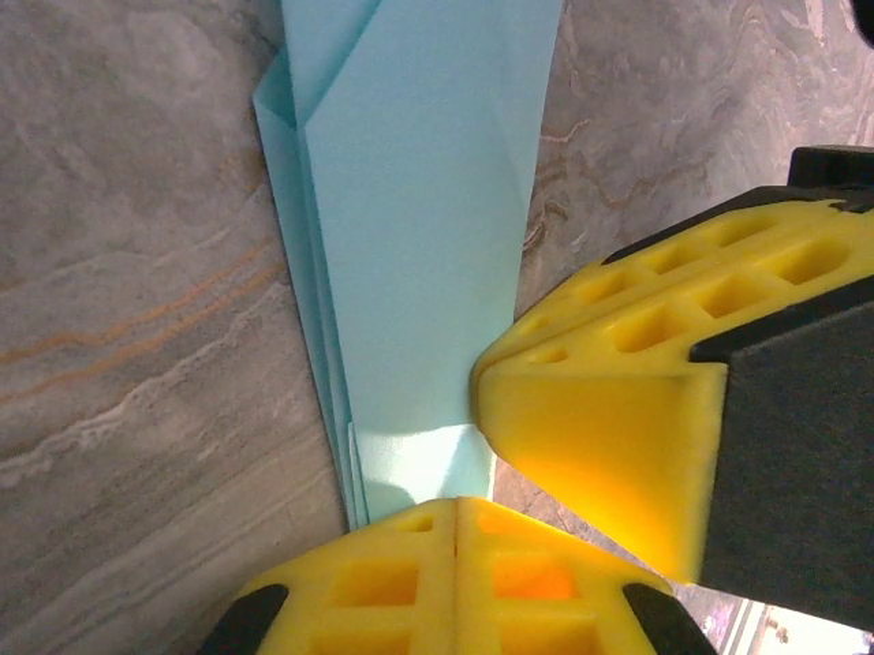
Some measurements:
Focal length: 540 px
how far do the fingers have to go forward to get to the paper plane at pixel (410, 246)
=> Approx. 0.3 in.
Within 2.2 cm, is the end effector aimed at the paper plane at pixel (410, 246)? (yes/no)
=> No.
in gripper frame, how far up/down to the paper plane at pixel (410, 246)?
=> Up by 1.9 in.
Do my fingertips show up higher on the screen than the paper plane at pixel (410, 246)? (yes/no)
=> No.
